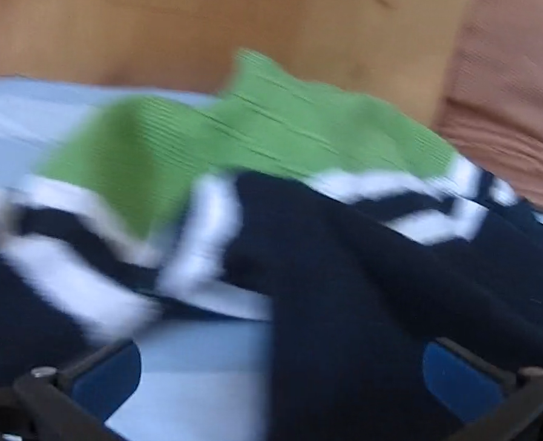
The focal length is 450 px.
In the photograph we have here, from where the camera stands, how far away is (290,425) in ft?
0.514

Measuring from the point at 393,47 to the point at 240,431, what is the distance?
1.380 feet

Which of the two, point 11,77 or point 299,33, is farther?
point 299,33

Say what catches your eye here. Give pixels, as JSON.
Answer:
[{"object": "sweater", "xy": [337, 258]}]

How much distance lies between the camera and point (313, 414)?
0.158 m

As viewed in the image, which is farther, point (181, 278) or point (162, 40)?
point (162, 40)

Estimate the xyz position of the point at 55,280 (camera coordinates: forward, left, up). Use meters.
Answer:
(0.176, 0.092, -0.025)

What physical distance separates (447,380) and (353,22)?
1.311 feet

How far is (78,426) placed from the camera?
71 mm

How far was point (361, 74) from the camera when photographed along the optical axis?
463 millimetres

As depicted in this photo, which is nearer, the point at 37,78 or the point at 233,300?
the point at 233,300

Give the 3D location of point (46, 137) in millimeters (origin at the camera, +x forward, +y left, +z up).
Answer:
(275, 153, 57)

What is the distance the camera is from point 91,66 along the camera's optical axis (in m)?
0.374

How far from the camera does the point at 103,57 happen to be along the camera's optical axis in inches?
14.71

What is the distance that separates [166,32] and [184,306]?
11.05 inches

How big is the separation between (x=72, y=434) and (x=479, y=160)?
0.493 metres

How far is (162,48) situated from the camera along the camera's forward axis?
1.274 feet

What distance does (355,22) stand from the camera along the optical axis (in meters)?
0.425
